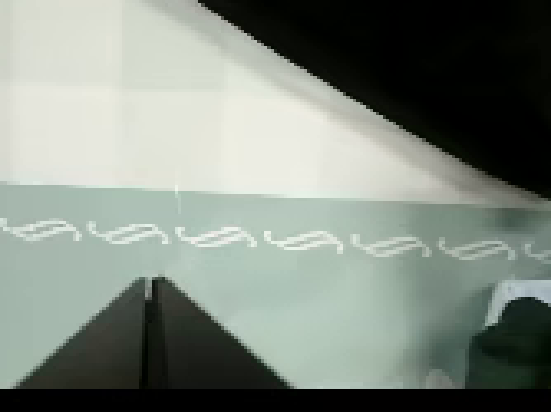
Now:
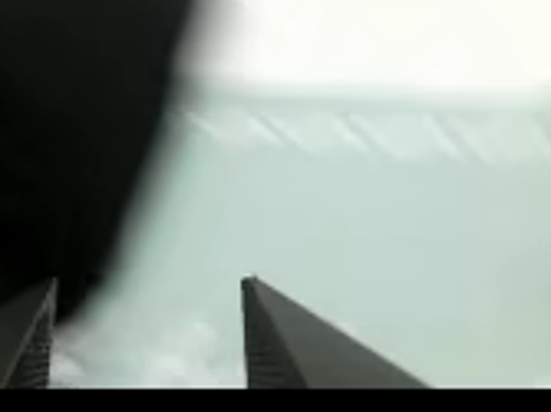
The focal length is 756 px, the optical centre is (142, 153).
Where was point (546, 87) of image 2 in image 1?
[318, 191]
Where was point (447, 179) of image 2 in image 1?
[237, 274]
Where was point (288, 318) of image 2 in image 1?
on the gripper
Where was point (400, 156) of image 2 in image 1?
[196, 256]
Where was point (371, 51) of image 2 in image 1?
[166, 161]
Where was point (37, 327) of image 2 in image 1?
on the gripper
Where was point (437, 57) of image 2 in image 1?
[226, 166]
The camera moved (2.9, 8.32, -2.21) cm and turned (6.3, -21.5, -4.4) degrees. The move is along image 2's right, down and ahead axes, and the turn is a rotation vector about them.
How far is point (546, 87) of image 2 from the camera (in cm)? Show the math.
Match in image 1: (318, 191)
Lens distortion: small
With the camera's turn undone = (318, 191) rotated by (-6.3, 21.5, 4.4) degrees = (661, 320)
Disparity in y = 320 - 87 = 233 px
Pixels from centre = 320 - 153 = 167 px
Depth = (focal length * move down - pixels from centre * move ahead) / disparity = (756 * 8.32 - 167 * (-2.21)) / 233 = (6289.92 - (-369.07)) / 233 = 6658.99 / 233 = 28.6 cm
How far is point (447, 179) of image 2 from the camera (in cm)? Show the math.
Match in image 1: (237, 274)
Lens distortion: small
With the camera's turn undone = (237, 274) rotated by (-6.3, 21.5, 4.4) degrees = (547, 404)
Disparity in y = 404 - 179 = 225 px
Pixels from centre = 404 - 153 = 251 px
Depth = (focal length * move down - pixels from centre * move ahead) / disparity = (756 * 8.32 - 251 * (-2.21)) / 225 = (6289.92 - (-554.71)) / 225 = 6844.63 / 225 = 30.4 cm
